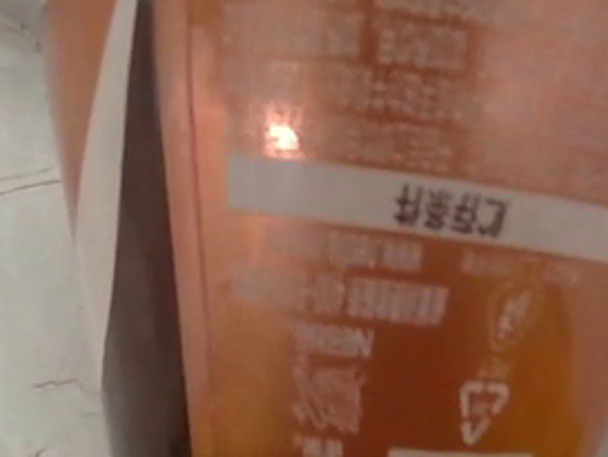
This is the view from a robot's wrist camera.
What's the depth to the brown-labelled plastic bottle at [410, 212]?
around 2.1 in
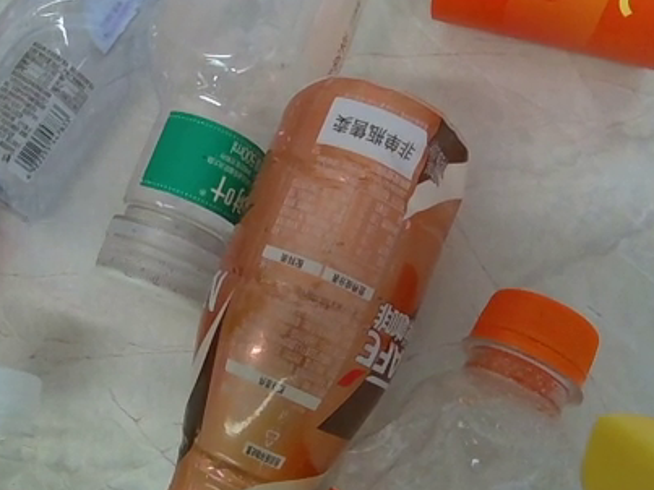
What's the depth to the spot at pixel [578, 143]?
around 9.0 in
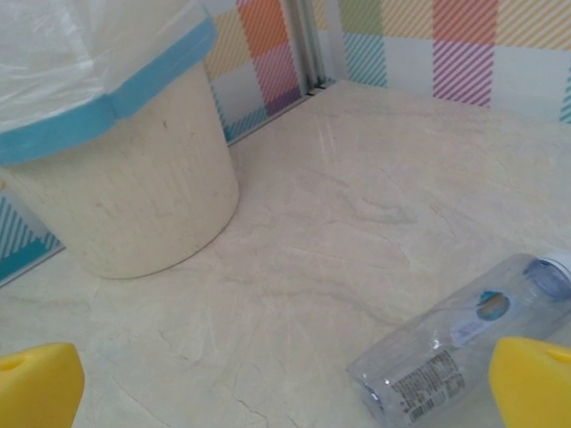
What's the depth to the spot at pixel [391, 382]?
around 9.6 in
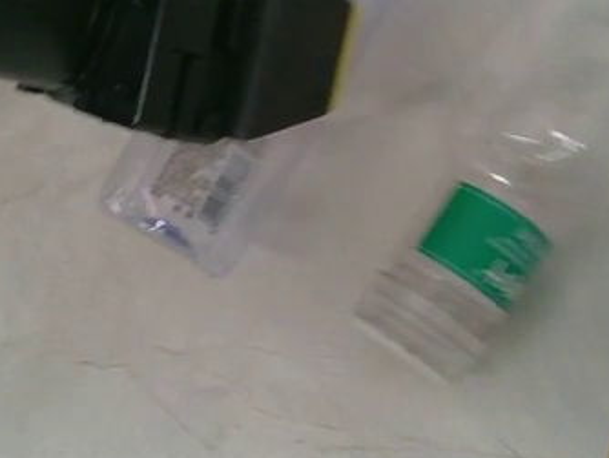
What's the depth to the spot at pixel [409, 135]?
around 12.1 in
